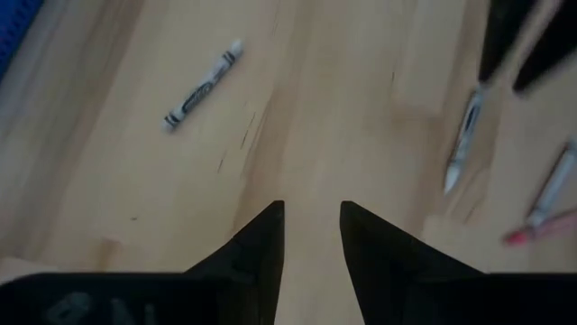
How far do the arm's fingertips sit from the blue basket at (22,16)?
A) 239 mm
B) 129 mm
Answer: A
